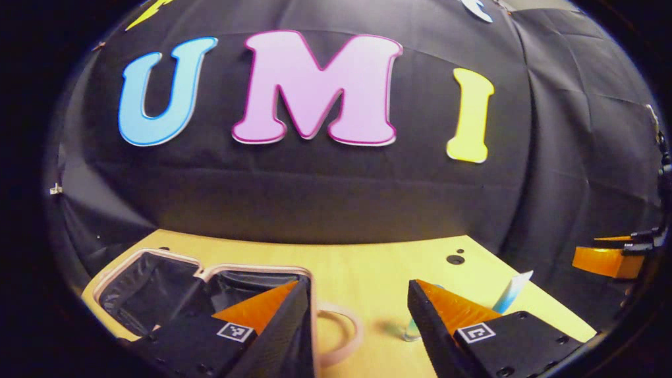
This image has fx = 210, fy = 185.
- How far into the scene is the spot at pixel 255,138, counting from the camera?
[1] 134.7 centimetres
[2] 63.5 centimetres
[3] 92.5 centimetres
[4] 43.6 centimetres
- 4
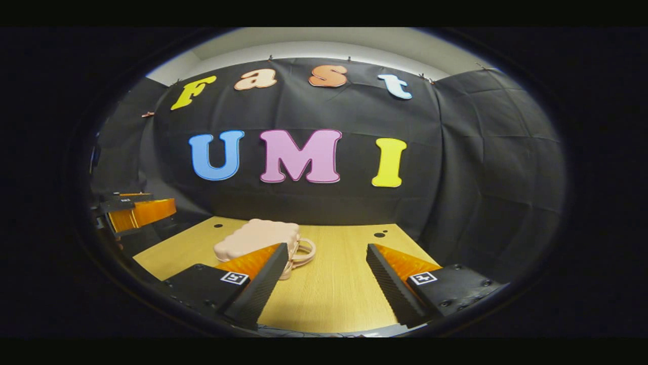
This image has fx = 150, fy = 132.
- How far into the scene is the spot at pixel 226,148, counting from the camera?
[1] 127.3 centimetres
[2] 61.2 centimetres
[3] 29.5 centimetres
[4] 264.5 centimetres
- 2
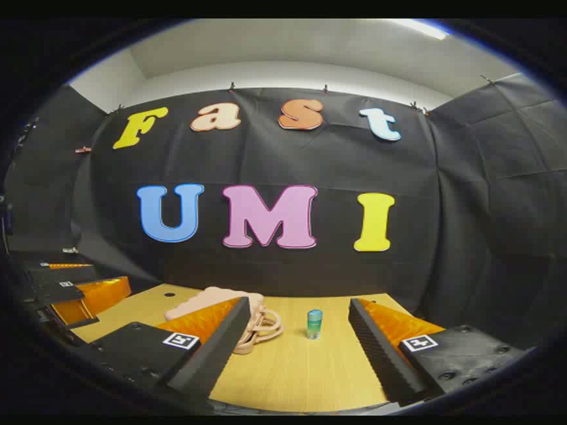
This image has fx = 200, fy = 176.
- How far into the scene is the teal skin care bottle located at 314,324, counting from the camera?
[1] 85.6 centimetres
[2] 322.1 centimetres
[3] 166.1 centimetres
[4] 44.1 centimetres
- 4
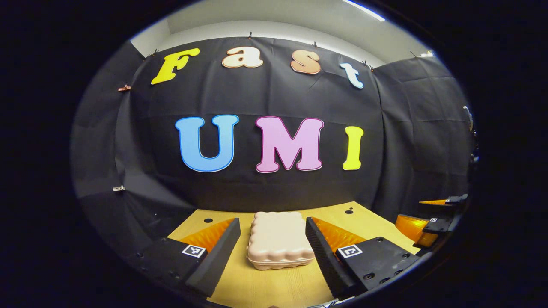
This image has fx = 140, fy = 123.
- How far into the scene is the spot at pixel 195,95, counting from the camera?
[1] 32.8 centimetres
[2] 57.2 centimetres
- 2
